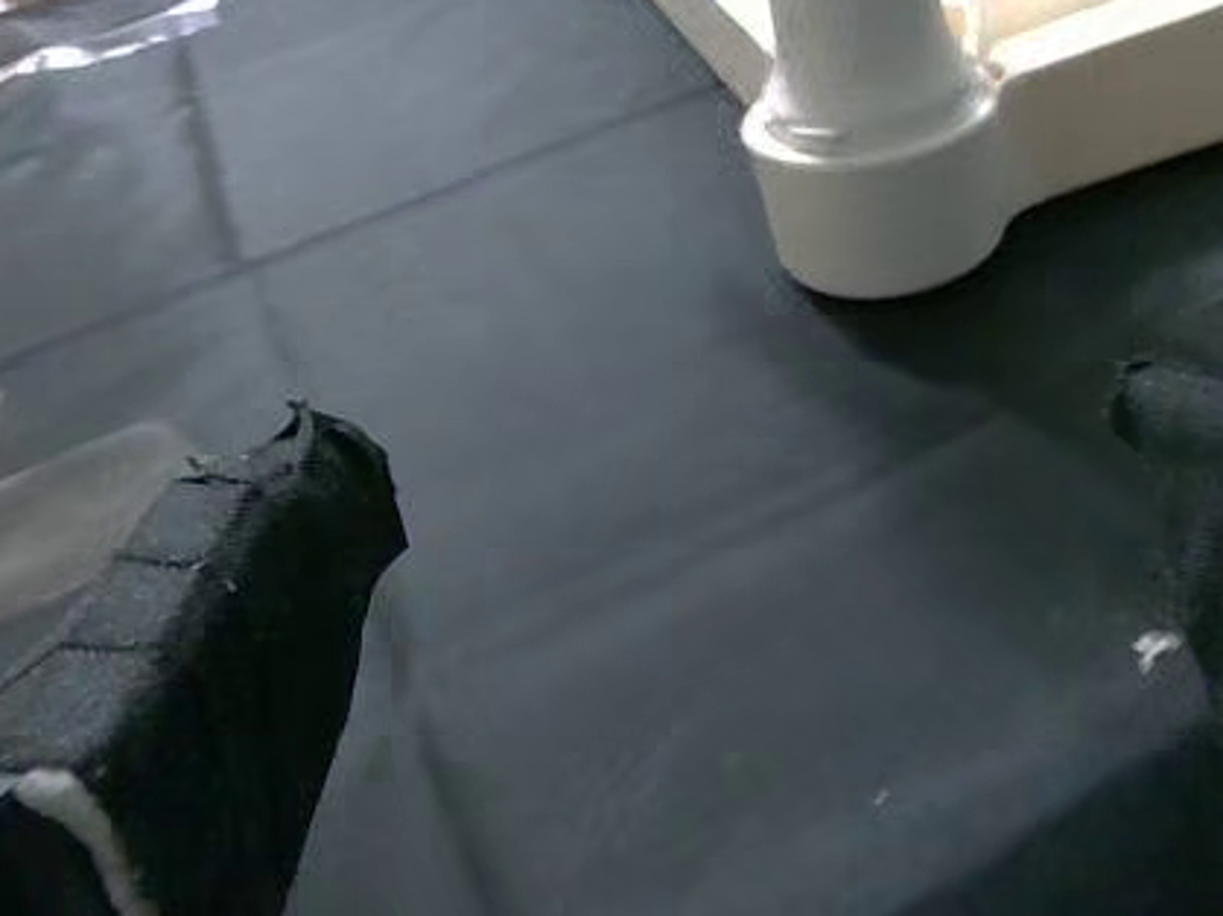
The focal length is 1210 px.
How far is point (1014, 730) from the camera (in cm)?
16.1
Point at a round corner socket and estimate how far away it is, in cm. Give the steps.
Pixel: (877, 226)
Edge pixels: (766, 205), (1014, 192)
Apparent size = √((1014 - 766)² + (205 - 192)²) = 248 px
Real size ≈ 5.2 cm
Depth = focal length × real size / apparent size = 1210 × 5.2 / 248 = 25.4 cm
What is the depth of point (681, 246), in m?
0.295
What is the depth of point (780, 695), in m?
0.174
